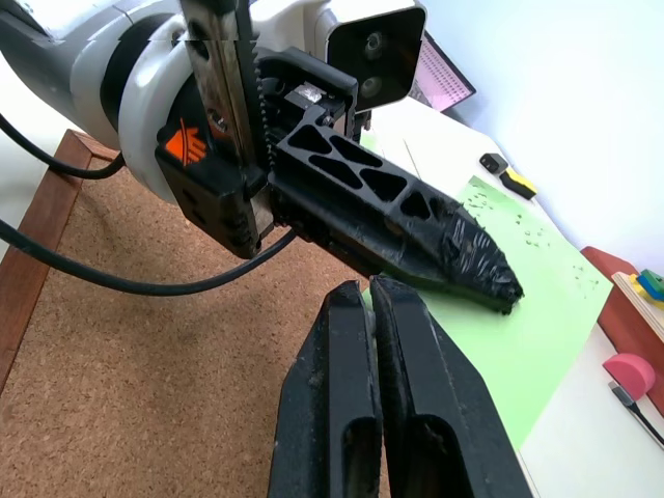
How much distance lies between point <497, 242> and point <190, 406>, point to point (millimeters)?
146 mm
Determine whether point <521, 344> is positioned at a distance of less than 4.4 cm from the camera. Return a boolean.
false
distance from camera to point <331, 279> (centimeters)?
29.0 cm
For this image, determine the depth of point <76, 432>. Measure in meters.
0.151 m
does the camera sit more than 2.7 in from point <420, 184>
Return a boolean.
true
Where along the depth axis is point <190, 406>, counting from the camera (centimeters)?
18.1 cm
